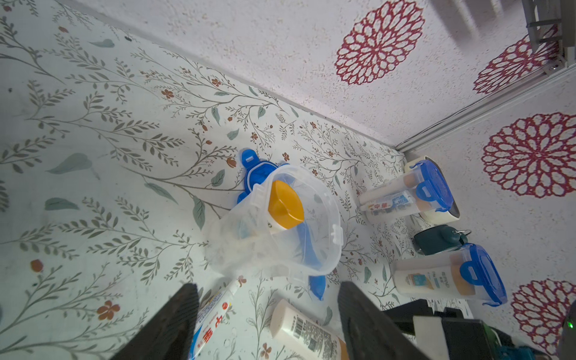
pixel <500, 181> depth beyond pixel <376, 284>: 214 mm
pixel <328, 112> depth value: 550 mm
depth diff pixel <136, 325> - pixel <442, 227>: -319 mm
